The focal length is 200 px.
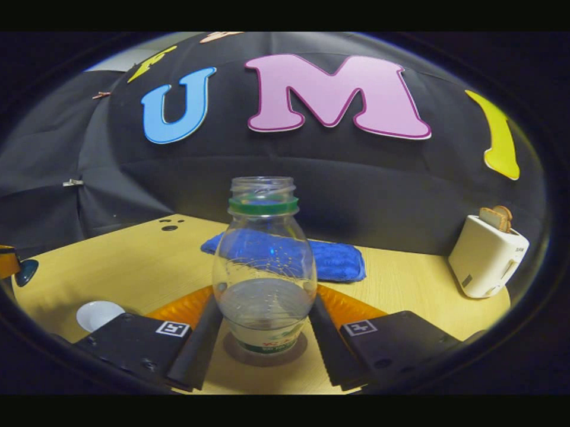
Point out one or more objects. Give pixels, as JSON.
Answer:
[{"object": "coaster", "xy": [263, 359]}]

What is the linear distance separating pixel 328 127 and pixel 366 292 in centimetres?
35.6

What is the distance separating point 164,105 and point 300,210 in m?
0.553

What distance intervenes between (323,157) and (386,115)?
0.183 meters

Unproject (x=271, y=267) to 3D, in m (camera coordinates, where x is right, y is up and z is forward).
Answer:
(-0.006, -0.030, 0.092)

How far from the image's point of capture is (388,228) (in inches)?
16.51

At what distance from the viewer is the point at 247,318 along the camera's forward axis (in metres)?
0.092

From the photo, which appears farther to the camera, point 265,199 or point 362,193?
point 362,193

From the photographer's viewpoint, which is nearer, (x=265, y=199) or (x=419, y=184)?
(x=265, y=199)

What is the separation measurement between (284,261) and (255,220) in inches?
1.07

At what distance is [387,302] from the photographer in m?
0.228

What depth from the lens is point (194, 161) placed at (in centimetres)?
49.9

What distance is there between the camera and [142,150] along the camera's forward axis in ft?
1.693

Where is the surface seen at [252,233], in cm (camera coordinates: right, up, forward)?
(-1.5, -1.1, 9.3)

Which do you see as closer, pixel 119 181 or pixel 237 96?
pixel 237 96

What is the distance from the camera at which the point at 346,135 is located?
36.7 cm

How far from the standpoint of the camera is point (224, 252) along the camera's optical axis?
97 millimetres

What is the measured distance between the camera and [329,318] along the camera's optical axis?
0.091 meters
